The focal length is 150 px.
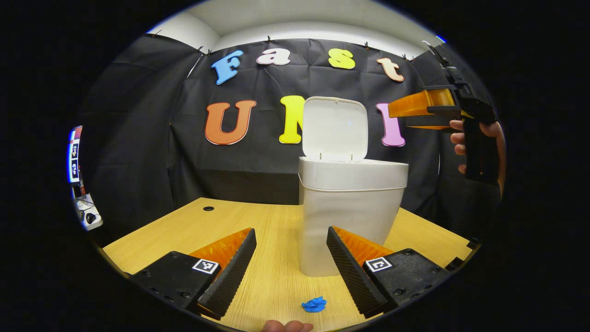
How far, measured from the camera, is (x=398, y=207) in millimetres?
204

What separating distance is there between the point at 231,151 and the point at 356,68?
3.226 feet

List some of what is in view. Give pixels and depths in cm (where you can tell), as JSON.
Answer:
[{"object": "bench", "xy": [272, 230], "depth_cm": 45.2}, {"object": "bin", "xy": [345, 216], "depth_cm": 20.0}, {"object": "paper", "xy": [315, 304]}]

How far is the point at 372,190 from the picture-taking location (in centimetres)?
19.0

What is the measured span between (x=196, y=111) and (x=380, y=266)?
0.990 meters

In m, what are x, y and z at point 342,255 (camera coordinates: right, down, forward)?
(0.040, 0.082, 0.097)

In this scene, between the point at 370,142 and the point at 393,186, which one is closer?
the point at 393,186

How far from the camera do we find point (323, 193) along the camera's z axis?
0.195 metres

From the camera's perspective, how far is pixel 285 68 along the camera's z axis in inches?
27.14

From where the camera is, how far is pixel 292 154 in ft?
2.379

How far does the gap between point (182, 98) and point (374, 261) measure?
109.7 centimetres

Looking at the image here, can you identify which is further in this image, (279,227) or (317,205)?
(279,227)

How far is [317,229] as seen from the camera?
208mm

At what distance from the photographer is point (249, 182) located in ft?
2.360

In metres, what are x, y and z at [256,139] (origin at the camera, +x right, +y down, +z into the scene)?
(-0.189, -0.167, 0.722)

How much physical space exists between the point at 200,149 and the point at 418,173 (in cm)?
126.1

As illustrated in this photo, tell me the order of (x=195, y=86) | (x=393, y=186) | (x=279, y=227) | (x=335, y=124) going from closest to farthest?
1. (x=393, y=186)
2. (x=335, y=124)
3. (x=279, y=227)
4. (x=195, y=86)

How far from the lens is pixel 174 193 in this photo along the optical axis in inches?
26.23
